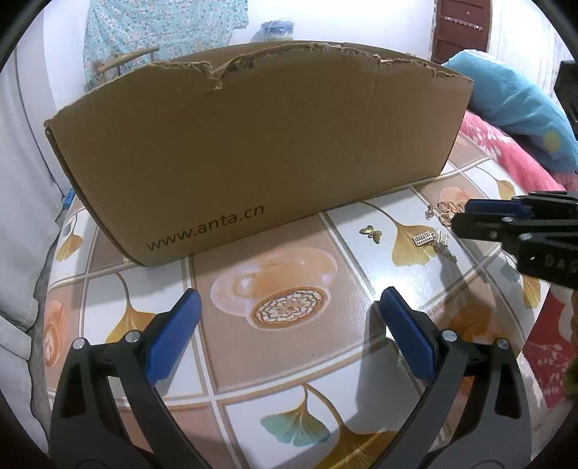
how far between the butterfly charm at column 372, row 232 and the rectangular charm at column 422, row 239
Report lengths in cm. 4 centimeters.
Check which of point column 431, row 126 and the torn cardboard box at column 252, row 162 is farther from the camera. Point column 431, row 126.
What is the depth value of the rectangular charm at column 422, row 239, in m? 0.14 meters.
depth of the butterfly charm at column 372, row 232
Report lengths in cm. 15 centimeters.
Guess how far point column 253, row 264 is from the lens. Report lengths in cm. 13 centimeters.
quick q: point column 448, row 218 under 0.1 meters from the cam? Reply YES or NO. NO.
